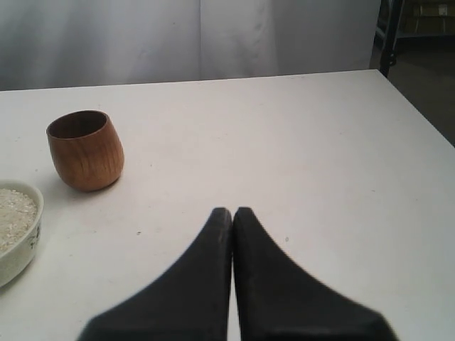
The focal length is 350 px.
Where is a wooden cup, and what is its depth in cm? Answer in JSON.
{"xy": [84, 142], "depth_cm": 38.1}
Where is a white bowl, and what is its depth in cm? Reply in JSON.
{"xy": [18, 256], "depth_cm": 29.7}
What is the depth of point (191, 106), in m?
0.593
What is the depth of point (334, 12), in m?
0.843
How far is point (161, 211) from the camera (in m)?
0.389
